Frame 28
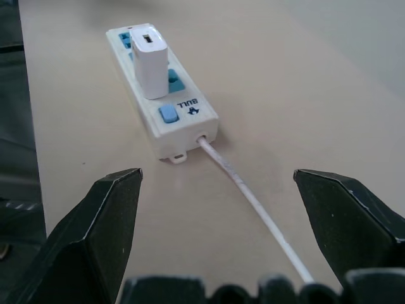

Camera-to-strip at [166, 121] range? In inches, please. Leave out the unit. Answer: 7.8
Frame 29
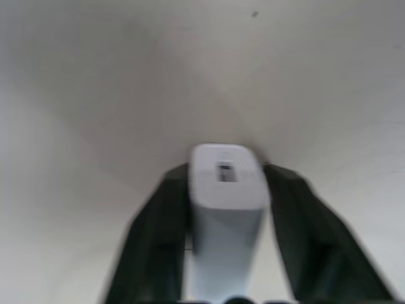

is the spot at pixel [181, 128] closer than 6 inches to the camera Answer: Yes
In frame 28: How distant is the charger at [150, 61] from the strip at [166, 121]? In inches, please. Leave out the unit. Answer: 1.8
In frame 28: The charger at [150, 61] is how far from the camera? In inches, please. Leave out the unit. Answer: 7.4
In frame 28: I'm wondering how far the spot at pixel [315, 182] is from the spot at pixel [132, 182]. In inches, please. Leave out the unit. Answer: 2.5
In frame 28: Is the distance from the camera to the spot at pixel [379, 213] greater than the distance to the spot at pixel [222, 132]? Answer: No
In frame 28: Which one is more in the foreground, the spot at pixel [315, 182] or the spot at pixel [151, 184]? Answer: spot at pixel [315, 182]
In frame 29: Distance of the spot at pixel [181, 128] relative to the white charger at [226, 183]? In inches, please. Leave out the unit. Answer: 1.1
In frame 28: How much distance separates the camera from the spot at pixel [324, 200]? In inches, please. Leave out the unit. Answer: 3.2
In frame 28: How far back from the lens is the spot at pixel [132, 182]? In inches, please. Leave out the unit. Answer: 3.6
